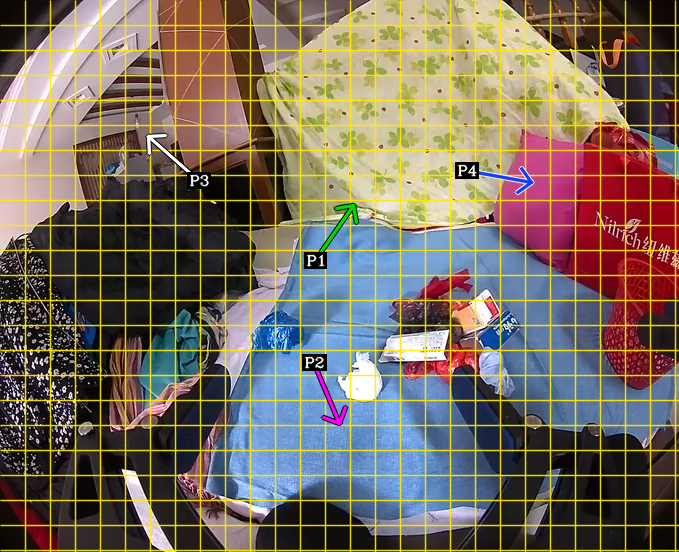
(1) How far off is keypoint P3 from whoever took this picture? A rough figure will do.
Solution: 2890 mm
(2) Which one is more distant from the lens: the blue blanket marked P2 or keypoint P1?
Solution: Keypoint P1
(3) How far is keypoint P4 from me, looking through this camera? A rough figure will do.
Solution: 522 mm
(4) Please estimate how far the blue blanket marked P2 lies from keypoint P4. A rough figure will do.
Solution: 738 mm
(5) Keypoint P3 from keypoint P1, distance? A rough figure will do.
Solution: 4385 mm
